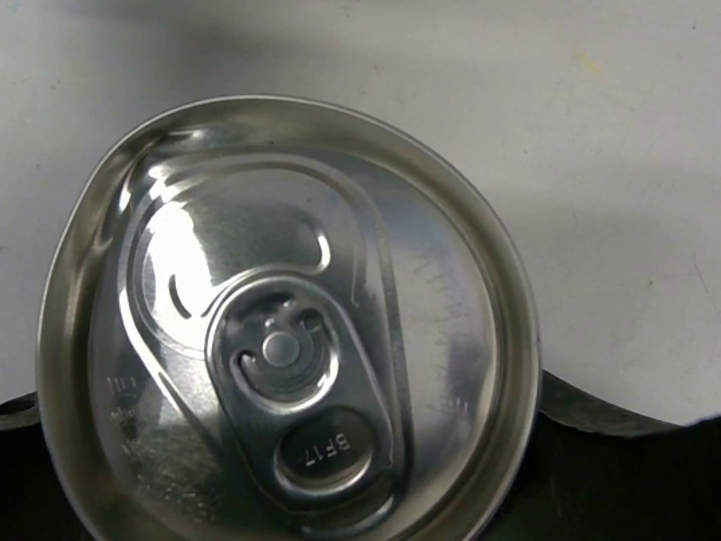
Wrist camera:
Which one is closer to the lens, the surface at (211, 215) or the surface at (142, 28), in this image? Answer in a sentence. That would be the surface at (211, 215).
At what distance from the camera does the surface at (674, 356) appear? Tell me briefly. 18.9 centimeters.
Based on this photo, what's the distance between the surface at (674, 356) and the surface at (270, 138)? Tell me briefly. 17.2 centimeters
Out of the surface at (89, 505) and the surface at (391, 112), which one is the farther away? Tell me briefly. Probably the surface at (391, 112).
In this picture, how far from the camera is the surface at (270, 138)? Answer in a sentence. Its depth is about 8.3 centimeters.
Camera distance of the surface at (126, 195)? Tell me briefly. Roughly 8.2 centimeters.
